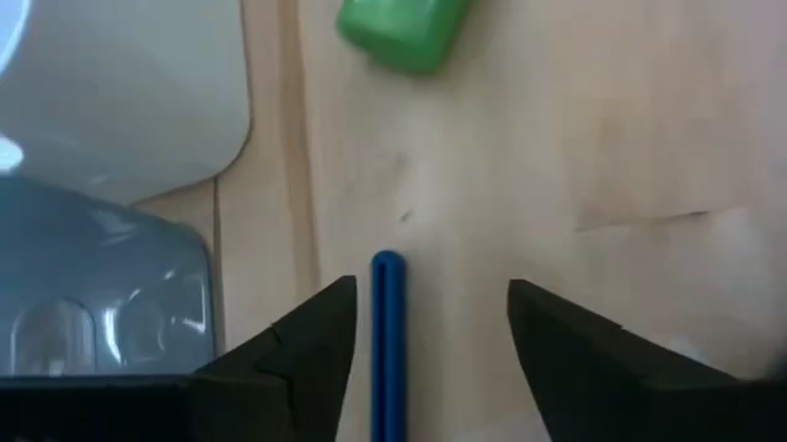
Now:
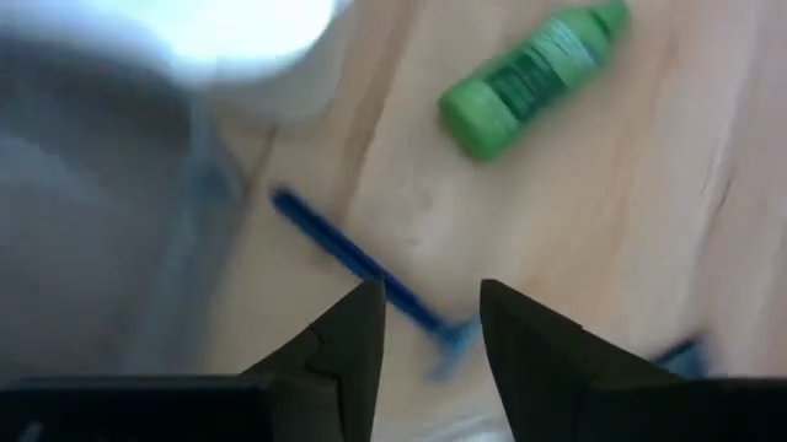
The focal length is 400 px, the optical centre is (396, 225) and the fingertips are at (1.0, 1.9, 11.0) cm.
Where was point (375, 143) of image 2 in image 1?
[312, 130]
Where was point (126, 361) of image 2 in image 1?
out of view
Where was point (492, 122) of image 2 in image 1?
[410, 14]
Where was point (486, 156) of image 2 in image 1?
[432, 67]
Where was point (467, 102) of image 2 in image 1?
[370, 9]
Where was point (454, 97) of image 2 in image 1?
[352, 12]
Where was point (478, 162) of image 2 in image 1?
[429, 77]
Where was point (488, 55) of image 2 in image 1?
out of view
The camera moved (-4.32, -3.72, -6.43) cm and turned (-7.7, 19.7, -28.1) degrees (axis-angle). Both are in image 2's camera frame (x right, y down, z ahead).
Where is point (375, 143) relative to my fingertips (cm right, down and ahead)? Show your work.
Match in image 1: (312, 130)
Lens distortion: small
Corrected for the turn = (312, 130) rotated by (7.7, -19.7, 28.1) degrees = (231, -14)
Parallax in y = -14 − 143 = -157 px
Pixels from centre = -14 − 225 = -239 px
Depth = (focal length × move down − pixels from centre × move ahead) ÷ parallax = (400 × (-3.72) − (-239) × (-6.43)) ÷ (-157) = (-1488 − 1536.77) ÷ (-157) = -3024.77 ÷ (-157) = 19.3 cm
Right of the camera = (x − centre x) × depth ÷ focal length = (375 − 396) × 19.3 ÷ 400 = -1.0 cm
Down from the camera = (y − centre y) × depth ÷ focal length = (143 − 225) × 19.3 ÷ 400 = -4.0 cm
Offset = (right, down, depth) − fingertips = (-1.0, -4.0, 19.3) − (1.0, 1.9, 11.0) = (-2.0, -5.9, 8.3) cm
Is that point where the fingertips would close? no
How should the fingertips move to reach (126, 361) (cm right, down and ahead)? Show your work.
Match in image 1: out of view, so can't triangulate
Depth by eye ≈ 17.7 cm
Right of the camera ≈ -12.2 cm
Down from the camera ≈ 6.1 cm
Offset = (right, down, depth) − fingertips = (-12.2, 6.1, 17.7) − (1.0, 1.9, 11.0) = (-13.2, 4.2, 6.7) cm
Is that point where the fingertips would close? no
